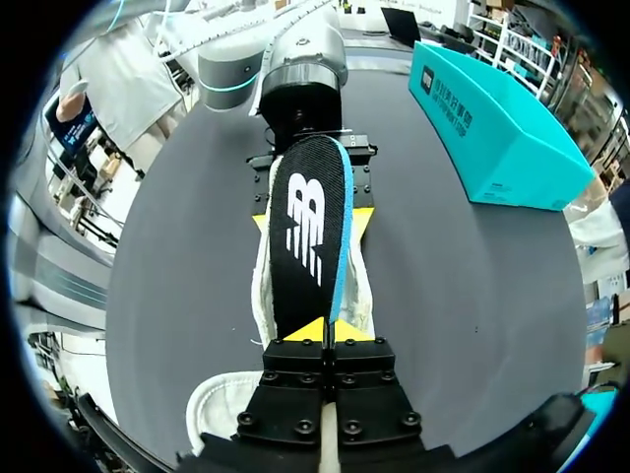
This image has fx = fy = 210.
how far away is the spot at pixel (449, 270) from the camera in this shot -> About 21.0 cm.
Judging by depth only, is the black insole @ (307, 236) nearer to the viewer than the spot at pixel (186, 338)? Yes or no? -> yes
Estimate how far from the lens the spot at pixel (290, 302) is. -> The depth is 11.2 cm.
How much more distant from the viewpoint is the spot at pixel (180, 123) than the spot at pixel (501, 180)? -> Just about 22.2 cm.
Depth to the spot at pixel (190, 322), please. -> Roughly 20.1 cm.
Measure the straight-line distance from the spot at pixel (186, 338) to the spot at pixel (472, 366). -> approx 34.4 cm
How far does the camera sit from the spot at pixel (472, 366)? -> Approximately 16.1 cm.
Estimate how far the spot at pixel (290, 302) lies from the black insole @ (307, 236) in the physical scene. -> Somewhere around 3.8 cm.
